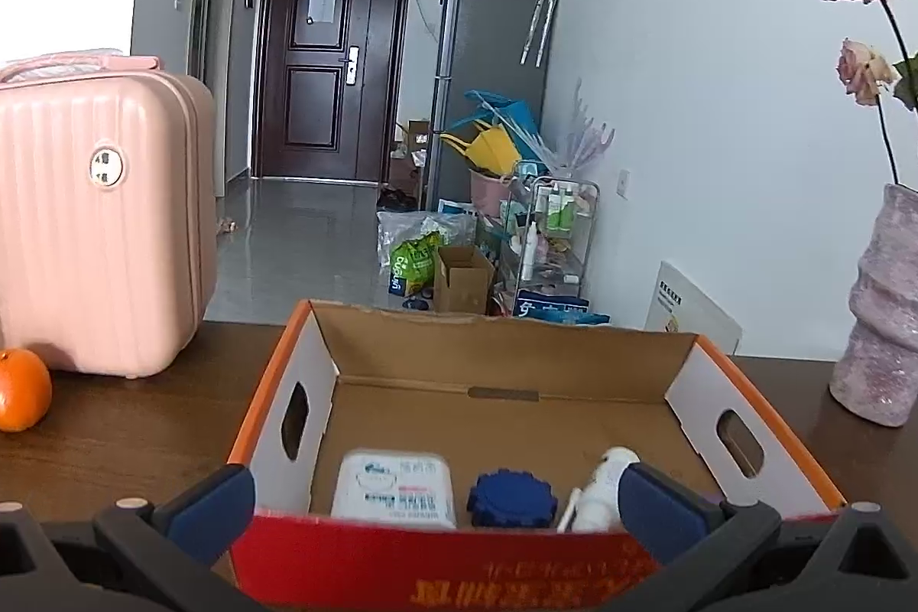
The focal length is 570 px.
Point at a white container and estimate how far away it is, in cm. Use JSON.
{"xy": [395, 488], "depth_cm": 28.5}
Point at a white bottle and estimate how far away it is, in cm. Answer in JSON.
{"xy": [598, 492], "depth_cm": 31.8}
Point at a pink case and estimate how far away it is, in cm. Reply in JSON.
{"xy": [52, 222], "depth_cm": 33.4}
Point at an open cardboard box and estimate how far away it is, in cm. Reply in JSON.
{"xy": [463, 571], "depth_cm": 24.0}
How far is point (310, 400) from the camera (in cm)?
37.4
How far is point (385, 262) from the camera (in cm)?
262.4
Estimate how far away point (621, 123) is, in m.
1.763
